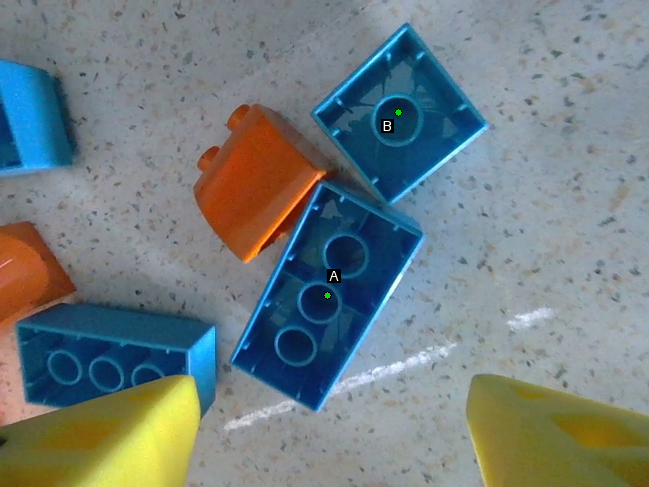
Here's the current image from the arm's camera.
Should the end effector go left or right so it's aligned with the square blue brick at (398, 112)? Right.
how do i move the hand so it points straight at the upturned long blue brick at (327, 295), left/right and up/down Left 0.1cm, then up 0.5cm.
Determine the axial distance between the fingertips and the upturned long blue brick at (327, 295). Roughly 3.5cm.
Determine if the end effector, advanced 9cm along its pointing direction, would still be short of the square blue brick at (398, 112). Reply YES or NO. NO.
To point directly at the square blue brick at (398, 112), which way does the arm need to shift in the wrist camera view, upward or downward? Up.
